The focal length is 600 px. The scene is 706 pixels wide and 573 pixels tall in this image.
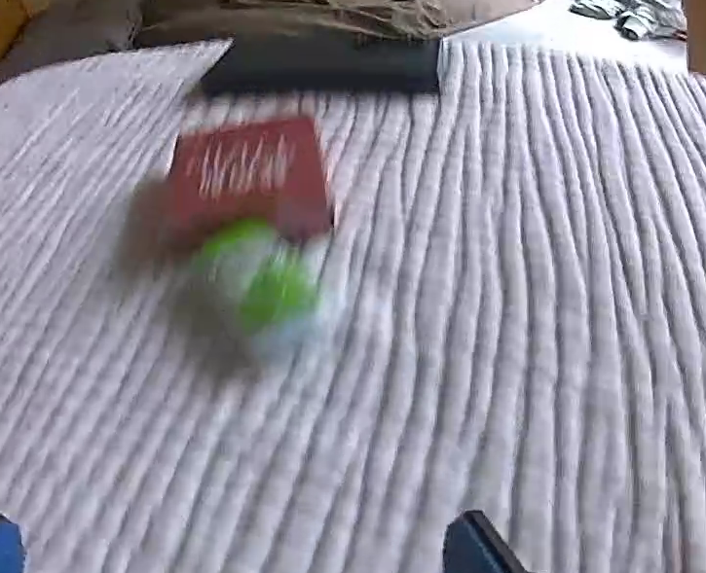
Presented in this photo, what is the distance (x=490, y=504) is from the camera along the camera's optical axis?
0.550 feet

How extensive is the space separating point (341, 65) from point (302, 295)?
8.04 inches

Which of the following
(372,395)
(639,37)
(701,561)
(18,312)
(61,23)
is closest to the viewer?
(701,561)

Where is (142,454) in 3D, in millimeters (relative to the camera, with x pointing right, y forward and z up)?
(-70, 187, -56)

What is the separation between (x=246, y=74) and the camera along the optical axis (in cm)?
36.8

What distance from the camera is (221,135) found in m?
0.288

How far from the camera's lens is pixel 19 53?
150.4cm

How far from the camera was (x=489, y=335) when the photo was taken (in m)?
0.213

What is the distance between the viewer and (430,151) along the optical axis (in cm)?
29.8

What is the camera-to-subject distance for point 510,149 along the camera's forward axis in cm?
29.6

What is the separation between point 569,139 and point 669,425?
174mm

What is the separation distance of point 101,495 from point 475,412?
0.416ft

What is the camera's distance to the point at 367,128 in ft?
1.050

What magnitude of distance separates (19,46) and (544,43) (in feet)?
4.956

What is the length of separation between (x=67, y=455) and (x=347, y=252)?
0.137m

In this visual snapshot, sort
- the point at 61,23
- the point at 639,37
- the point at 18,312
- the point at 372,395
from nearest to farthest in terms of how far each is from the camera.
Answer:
1. the point at 372,395
2. the point at 18,312
3. the point at 639,37
4. the point at 61,23

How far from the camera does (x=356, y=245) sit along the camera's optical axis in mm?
252

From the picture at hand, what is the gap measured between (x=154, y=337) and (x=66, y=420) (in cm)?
4.8

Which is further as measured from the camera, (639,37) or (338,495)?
(639,37)

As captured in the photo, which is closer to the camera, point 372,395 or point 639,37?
point 372,395

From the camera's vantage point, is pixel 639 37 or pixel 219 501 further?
pixel 639 37

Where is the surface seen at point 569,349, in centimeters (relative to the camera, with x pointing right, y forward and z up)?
(7.8, 20.6, -2.0)

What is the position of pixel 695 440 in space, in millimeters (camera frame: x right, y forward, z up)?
(119, 175, -46)
